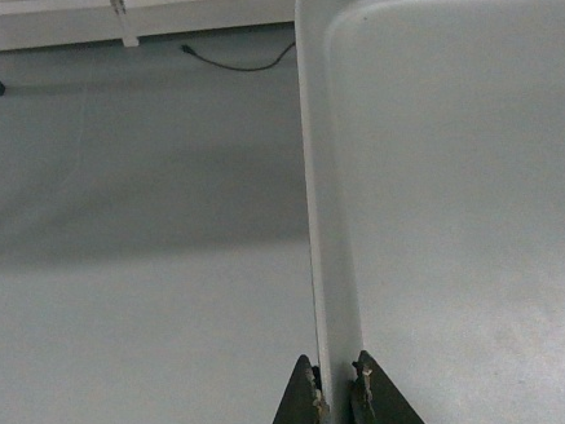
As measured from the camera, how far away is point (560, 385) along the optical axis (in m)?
0.10

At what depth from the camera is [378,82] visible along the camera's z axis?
15.4 centimetres

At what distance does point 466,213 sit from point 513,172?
0.059ft

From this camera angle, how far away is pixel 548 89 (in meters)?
0.15

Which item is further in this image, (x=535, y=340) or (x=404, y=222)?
(x=404, y=222)

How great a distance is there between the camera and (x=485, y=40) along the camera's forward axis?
0.528ft

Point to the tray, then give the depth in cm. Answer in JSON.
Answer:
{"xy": [507, 256], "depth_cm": 11.9}

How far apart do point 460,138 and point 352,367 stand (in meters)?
0.07

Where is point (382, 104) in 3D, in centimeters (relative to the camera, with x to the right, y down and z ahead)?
(2.8, -3.0, 15.0)

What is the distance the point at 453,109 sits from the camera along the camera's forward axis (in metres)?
0.15

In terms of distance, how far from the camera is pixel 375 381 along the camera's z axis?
8.1 centimetres

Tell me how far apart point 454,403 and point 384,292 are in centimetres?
2.8

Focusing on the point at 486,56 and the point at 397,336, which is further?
the point at 486,56

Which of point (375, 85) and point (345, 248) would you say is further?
point (375, 85)

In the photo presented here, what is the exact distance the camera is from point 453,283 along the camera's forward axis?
0.382ft

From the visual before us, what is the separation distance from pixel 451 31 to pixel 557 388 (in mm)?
111

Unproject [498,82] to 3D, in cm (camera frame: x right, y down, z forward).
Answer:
(6.1, -3.7, 15.2)

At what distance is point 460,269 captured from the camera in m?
0.12
